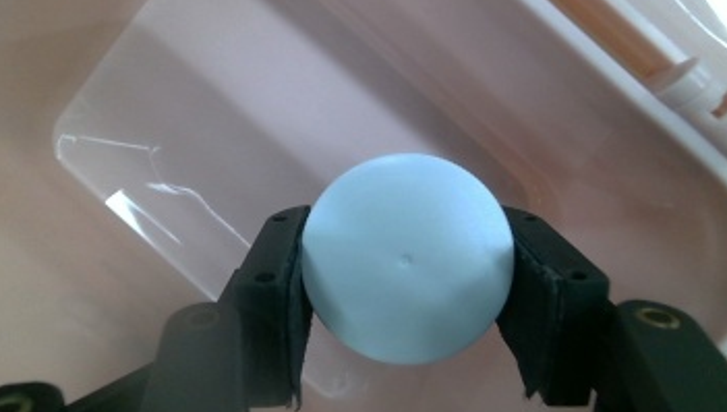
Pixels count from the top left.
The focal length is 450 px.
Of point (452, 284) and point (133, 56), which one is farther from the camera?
point (133, 56)
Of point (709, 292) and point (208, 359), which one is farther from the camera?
point (709, 292)
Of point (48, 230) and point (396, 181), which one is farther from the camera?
point (48, 230)
